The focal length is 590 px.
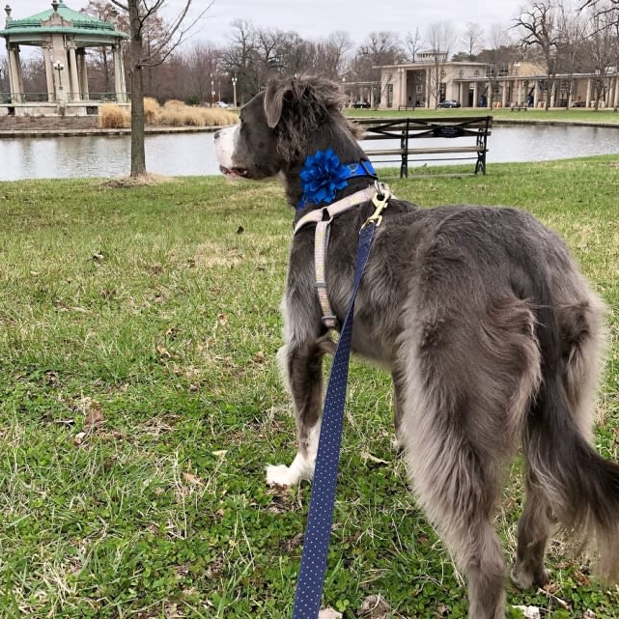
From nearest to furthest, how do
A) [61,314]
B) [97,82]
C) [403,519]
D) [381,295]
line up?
1. [381,295]
2. [403,519]
3. [61,314]
4. [97,82]

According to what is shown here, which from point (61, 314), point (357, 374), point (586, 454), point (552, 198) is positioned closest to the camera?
point (586, 454)

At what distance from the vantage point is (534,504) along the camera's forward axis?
7.34 feet

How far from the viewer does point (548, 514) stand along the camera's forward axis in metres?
2.20

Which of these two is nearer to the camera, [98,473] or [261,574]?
[261,574]

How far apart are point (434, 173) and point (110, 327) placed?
1113cm

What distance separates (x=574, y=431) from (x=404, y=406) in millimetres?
599

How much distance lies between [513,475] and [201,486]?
1.60 m

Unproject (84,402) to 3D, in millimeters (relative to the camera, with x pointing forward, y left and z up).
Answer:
(3780, 1426, -586)

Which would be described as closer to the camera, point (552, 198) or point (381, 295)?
point (381, 295)

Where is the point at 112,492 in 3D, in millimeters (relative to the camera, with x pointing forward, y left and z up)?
(2959, 973, -905)

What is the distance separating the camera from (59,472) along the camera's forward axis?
307 cm

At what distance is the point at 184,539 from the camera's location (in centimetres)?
269

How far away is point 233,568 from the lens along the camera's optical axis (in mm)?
2534

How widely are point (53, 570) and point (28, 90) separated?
88.0 metres

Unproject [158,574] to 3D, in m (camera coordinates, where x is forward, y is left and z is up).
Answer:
(2.50, 0.63, -1.10)

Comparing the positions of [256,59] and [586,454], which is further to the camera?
[256,59]

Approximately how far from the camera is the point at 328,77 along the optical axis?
3.25 meters

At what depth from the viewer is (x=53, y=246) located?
7272 millimetres

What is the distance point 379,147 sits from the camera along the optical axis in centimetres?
2232

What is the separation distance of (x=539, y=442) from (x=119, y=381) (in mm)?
2915

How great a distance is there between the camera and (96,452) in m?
3.25

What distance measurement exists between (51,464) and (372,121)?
451 inches
